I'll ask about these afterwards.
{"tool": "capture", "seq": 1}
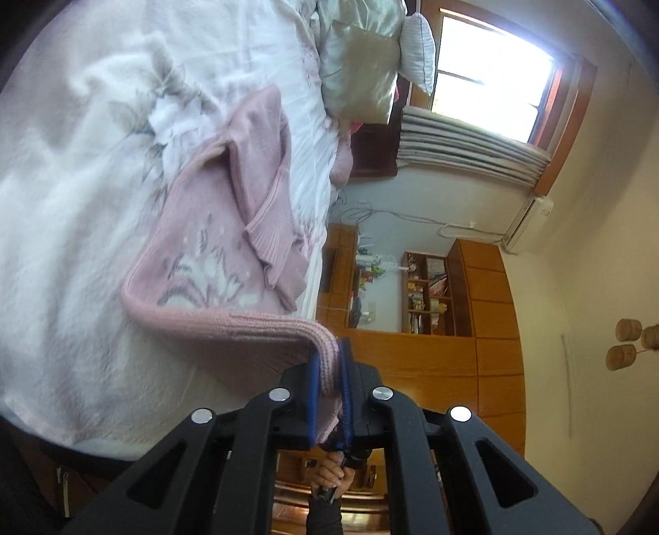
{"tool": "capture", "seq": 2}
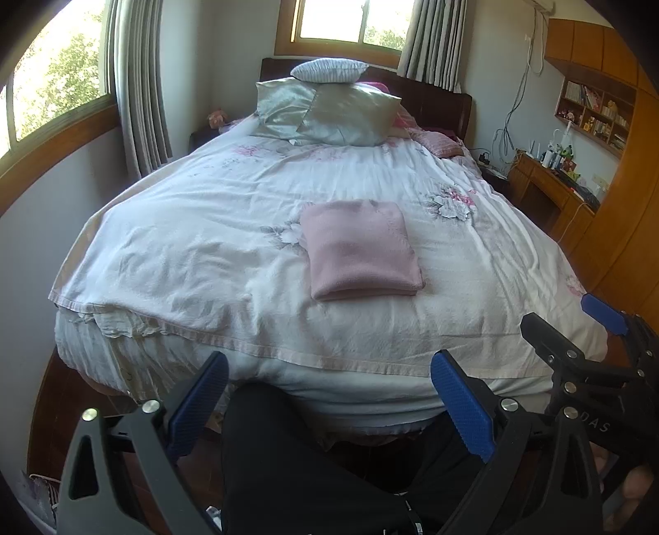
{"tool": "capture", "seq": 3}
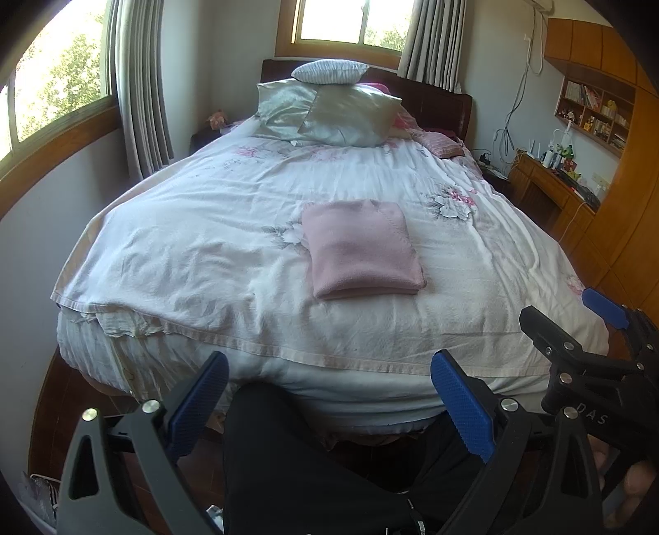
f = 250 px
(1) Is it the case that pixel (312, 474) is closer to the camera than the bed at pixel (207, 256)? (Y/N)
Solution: Y
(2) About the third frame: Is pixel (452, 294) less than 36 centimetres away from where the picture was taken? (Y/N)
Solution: N
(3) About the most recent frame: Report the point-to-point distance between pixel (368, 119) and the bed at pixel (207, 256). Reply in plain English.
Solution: 104 centimetres
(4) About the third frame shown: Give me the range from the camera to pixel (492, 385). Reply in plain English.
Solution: Approximately 41 centimetres.
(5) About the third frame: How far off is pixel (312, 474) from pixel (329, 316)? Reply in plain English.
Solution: It's about 26 centimetres.
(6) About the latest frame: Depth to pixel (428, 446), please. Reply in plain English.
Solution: Estimated at 41 centimetres.
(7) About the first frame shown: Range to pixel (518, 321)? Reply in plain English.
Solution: About 209 centimetres from the camera.
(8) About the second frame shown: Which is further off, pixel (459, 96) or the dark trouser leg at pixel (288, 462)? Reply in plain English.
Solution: I think pixel (459, 96).
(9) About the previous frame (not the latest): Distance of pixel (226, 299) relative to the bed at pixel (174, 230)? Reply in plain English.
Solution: Just about 21 centimetres.
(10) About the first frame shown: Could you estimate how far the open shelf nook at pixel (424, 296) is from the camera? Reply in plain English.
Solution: Approximately 274 centimetres.
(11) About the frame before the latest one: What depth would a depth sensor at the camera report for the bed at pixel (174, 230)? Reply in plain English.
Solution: 46 centimetres, roughly.
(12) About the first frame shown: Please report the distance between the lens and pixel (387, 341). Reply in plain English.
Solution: The depth is 203 centimetres.
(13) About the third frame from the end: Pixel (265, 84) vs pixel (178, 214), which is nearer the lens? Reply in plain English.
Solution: Pixel (178, 214) is closest.
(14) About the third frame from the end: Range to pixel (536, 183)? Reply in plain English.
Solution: Somewhere near 167 centimetres.
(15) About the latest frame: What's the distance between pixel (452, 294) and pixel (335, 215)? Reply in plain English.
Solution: approx 30 centimetres
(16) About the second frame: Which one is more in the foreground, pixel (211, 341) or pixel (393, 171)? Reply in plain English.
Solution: The nearer one is pixel (211, 341).
